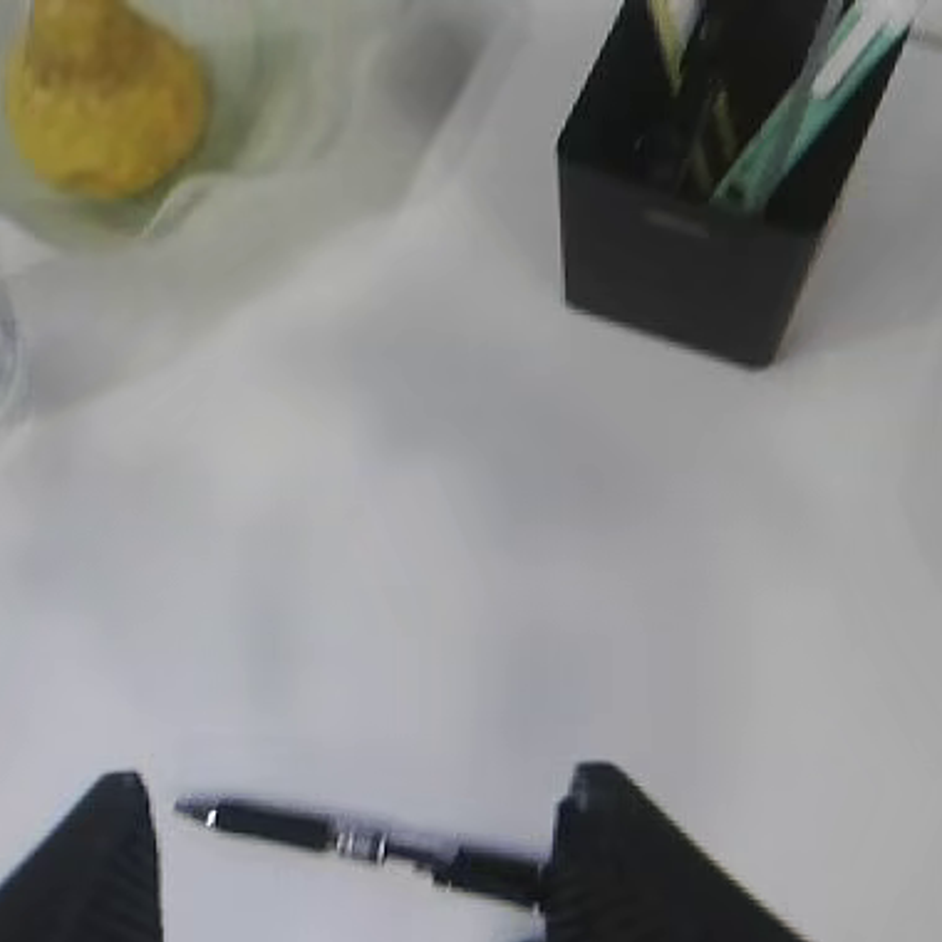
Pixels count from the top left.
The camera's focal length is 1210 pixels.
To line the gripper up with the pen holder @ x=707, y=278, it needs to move 11.3 centimeters right.
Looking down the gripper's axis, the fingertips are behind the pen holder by 26.2 centimeters.
